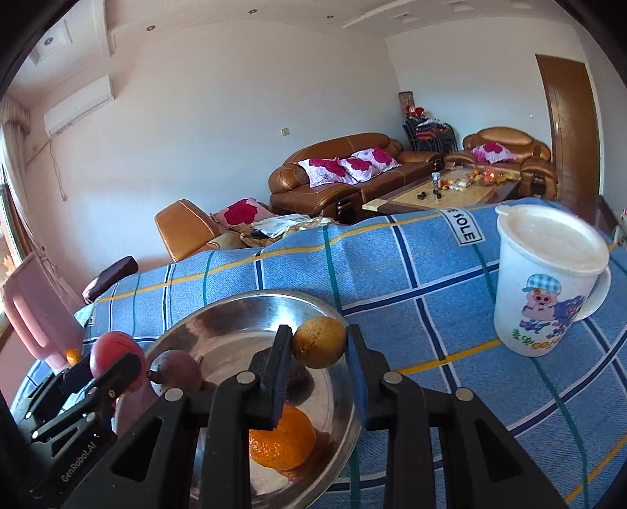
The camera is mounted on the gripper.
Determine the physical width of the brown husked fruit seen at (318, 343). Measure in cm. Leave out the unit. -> 2.4
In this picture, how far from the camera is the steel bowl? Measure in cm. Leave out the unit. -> 24.7
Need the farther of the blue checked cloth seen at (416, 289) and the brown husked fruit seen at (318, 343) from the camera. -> blue checked cloth
